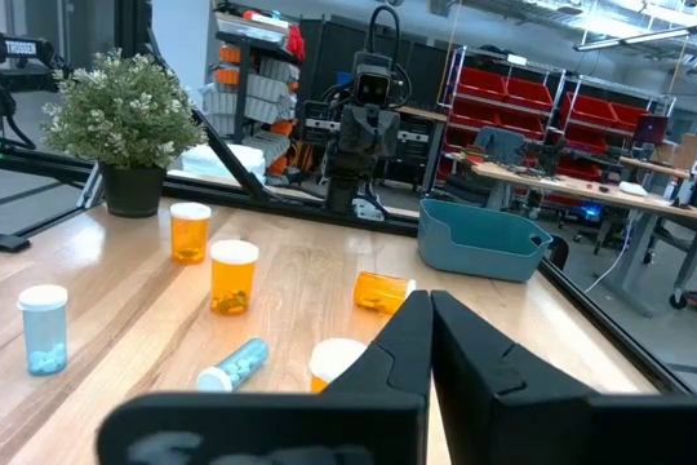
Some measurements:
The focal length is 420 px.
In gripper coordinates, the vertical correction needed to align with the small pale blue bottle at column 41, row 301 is 8.7 cm down.
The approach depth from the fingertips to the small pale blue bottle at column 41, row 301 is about 15.3 cm.
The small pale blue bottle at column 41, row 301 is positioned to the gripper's left.
